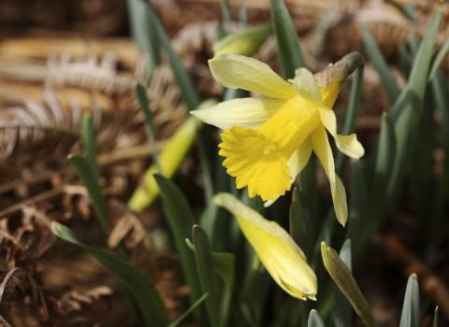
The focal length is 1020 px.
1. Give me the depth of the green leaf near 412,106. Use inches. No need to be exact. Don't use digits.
Fifteen inches
